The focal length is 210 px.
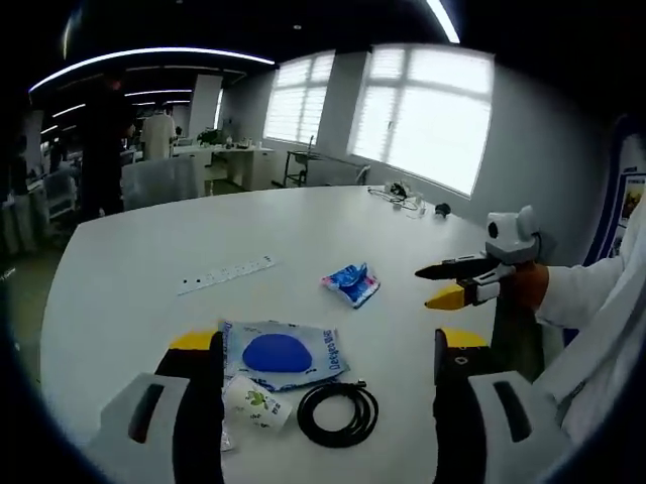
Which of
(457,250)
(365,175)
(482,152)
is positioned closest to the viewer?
(457,250)

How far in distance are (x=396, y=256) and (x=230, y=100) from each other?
679.2cm

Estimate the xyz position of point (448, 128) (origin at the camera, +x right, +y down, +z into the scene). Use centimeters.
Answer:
(130.1, -121.8, 182.1)

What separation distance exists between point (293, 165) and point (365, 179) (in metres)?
1.338

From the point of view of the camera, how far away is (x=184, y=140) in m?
2.905

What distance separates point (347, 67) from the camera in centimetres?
238.4

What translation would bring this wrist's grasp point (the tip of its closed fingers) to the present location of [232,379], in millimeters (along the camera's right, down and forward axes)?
(-115, 119, 75)

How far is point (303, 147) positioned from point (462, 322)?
138.24 inches

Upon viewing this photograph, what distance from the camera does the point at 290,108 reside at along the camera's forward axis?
11.358 feet

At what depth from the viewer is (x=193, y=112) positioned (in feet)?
12.498

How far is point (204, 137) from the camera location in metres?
2.702

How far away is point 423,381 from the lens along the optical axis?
0.296 meters

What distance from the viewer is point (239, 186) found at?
354.7 centimetres

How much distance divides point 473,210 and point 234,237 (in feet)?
7.114

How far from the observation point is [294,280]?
497mm

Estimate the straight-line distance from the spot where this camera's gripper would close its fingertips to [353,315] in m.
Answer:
0.332

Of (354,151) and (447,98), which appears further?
(354,151)

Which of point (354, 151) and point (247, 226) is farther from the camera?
point (354, 151)

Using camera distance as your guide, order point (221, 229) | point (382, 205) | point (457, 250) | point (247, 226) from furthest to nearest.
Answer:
point (382, 205), point (457, 250), point (247, 226), point (221, 229)

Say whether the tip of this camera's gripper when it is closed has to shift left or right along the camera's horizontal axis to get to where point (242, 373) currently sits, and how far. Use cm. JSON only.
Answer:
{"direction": "left", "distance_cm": 12.7}

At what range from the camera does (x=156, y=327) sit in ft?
0.893

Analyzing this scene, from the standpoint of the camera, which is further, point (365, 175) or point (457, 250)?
point (365, 175)

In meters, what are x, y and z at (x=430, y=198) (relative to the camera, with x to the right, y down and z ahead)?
(1.119, -0.466, 2.136)

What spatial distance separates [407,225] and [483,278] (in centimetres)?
86.7

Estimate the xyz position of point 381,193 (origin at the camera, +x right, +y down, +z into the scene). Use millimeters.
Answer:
(411, -375, 1629)

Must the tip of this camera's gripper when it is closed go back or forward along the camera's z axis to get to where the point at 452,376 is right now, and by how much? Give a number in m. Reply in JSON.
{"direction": "back", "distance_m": 0.064}

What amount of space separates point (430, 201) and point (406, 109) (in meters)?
1.161
